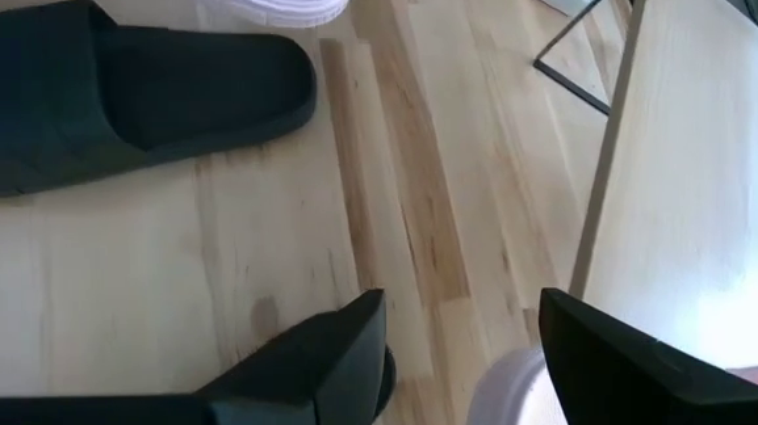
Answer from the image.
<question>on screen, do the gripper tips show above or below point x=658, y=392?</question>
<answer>above</answer>
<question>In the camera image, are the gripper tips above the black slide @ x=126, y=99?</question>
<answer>no</answer>
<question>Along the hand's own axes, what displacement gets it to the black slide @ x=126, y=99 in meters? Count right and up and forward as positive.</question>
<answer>(-0.190, +0.043, +0.166)</answer>
